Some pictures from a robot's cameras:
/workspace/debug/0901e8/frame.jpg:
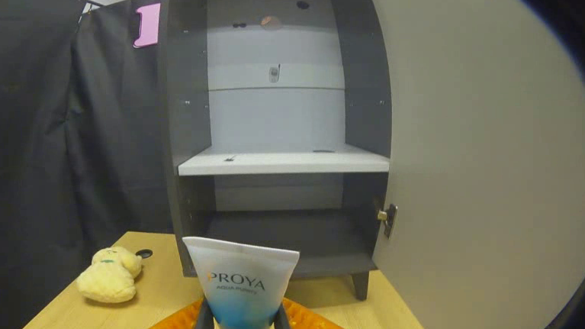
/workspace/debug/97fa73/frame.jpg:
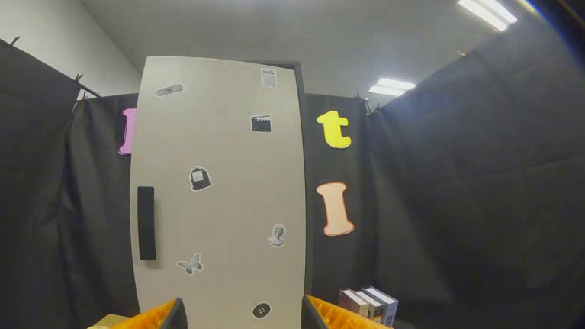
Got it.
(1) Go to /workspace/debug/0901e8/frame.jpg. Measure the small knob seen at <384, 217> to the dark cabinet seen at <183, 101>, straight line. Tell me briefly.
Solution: Somewhere around 159 mm.
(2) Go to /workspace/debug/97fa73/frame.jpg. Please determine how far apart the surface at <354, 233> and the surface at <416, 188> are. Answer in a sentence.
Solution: It's about 407 mm.
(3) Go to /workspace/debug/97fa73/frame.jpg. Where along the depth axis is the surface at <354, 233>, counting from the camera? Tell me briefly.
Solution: Looks like 1192 mm.
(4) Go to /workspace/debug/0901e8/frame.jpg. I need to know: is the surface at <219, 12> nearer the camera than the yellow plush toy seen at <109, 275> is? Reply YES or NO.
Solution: NO
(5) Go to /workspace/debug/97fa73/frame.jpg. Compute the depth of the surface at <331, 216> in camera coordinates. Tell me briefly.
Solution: Estimated at 1217 mm.
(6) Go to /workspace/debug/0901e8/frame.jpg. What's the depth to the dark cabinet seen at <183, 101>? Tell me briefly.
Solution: Maybe 156 mm.
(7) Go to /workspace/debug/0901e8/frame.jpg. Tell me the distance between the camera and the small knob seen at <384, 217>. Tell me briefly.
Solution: Maybe 150 mm.
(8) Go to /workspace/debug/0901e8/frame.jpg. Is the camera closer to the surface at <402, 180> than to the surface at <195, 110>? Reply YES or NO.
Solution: YES
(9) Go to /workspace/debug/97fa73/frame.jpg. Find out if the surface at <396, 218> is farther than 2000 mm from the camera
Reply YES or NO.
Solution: NO
